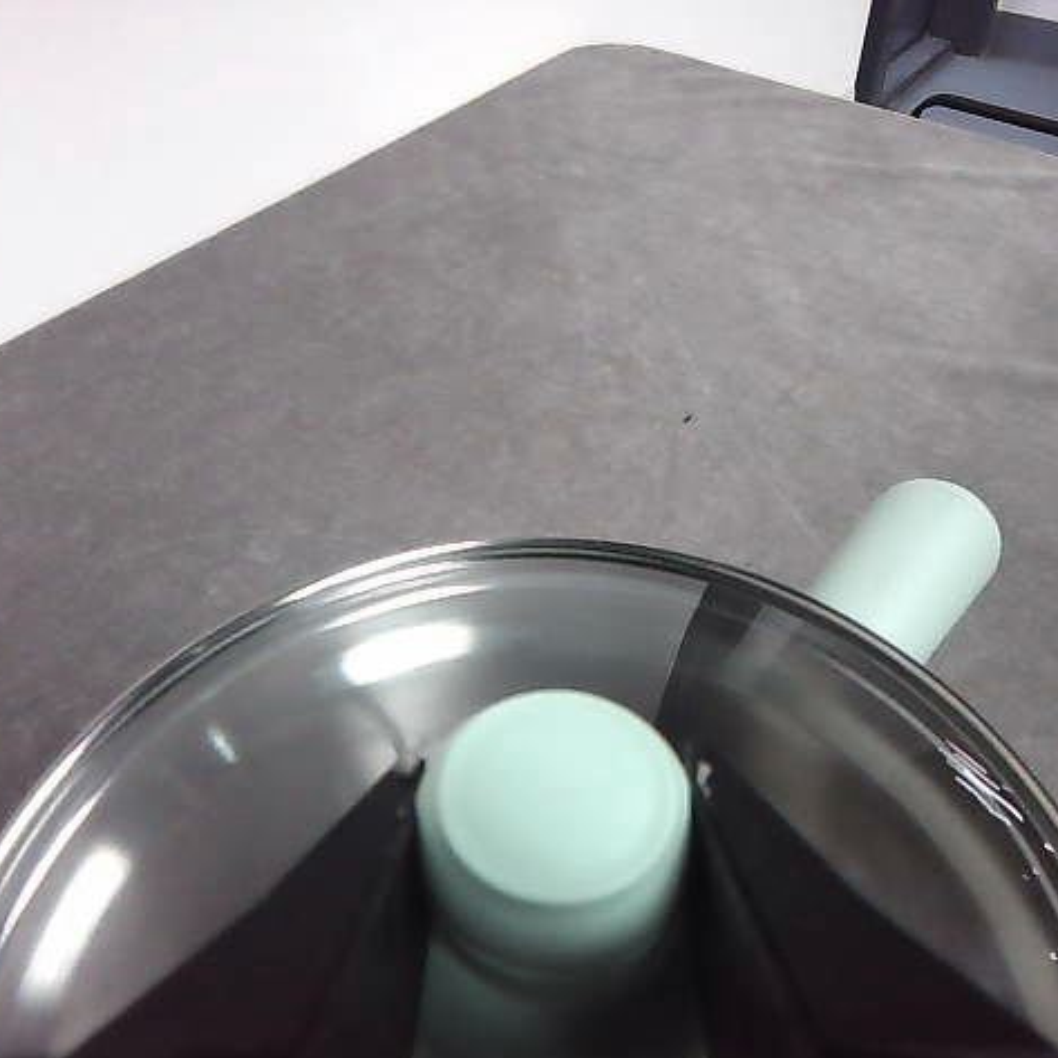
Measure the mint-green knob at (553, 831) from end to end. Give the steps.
Actual size ≈ 3.0 cm
Opposite edges: (553, 690), (553, 974)
Size in the image = 974 − 690 = 284 px
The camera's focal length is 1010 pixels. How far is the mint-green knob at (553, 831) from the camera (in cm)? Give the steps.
Distance from the camera = focal length × actual size / size in the image = 1010 × 3.0 / 284 = 10.7 cm
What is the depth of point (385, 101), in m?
0.618
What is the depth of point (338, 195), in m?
0.584
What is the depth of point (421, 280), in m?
0.522
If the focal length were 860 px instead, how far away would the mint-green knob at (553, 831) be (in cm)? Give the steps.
Distance from the camera = focal length × actual size / size in the image = 860 × 3.0 / 284 = 9.1 cm
